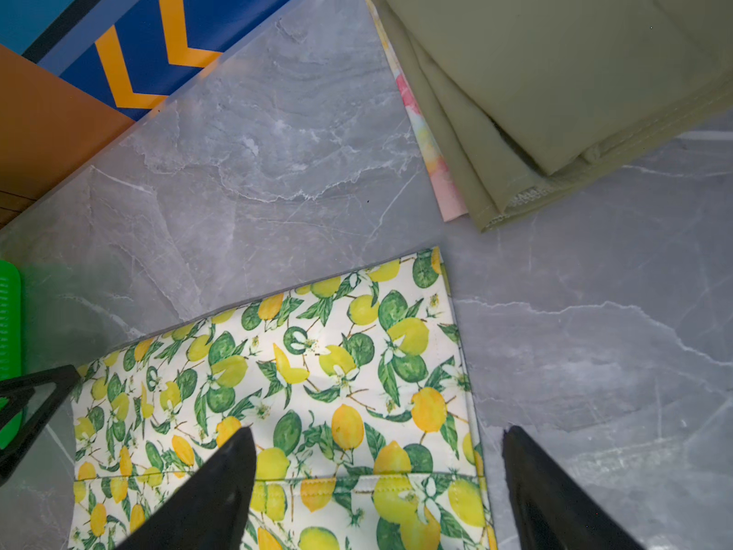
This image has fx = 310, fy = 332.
**Are the camera and the point at [422, 261] separated by more than 11 centimeters? Yes or no?**
Yes.

**Give the depth of the point at [129, 354] relative to the camera. (in cm)**
28 centimeters.

**What's the range from the camera to the point at [324, 379], in cm?**
21 centimeters.

**In this picture, how far from the camera is the point at [373, 188], in cm?**
22 centimeters.

**What is the distance between the camera and the point at [181, 268], in cm?**
28 centimeters.

